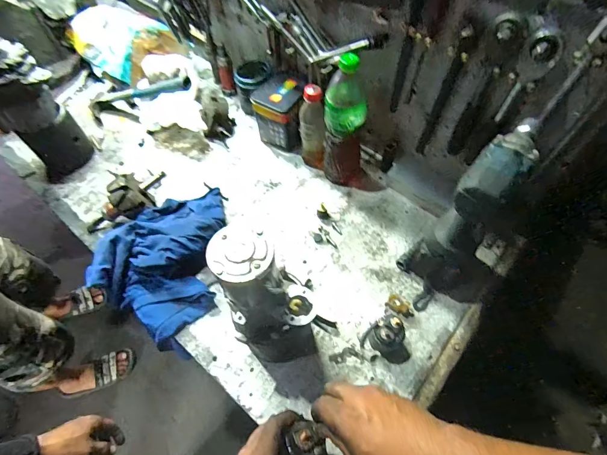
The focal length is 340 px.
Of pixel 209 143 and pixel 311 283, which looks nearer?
pixel 311 283

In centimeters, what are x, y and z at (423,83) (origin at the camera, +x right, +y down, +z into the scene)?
(20.9, -25.2, 59.7)

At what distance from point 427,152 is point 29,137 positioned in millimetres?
830

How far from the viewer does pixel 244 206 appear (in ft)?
2.443

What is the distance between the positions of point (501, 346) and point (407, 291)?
50.09 inches

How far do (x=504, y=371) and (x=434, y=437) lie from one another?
154.4 centimetres

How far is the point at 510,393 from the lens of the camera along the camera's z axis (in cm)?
153.0

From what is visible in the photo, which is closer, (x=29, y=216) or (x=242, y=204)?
(x=242, y=204)

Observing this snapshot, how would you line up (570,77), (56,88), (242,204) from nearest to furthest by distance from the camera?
(570,77), (242,204), (56,88)

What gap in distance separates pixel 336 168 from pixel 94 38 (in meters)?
0.823

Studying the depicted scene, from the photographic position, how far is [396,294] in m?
0.622

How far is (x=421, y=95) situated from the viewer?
61.6 cm

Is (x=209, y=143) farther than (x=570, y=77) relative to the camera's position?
Yes

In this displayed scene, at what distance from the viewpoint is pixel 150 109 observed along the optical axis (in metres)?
0.867

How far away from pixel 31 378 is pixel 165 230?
31.30 inches

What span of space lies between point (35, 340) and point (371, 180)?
992mm

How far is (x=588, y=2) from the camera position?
384 millimetres

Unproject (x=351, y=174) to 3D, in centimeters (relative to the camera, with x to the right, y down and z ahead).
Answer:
(11.0, -12.0, 77.8)

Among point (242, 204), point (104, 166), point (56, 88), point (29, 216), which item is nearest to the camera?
point (242, 204)

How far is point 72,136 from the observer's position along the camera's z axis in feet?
2.512

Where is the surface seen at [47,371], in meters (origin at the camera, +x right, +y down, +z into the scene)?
(-0.774, 0.434, 1.032)

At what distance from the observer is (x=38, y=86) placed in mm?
674

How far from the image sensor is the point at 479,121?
56.6 cm
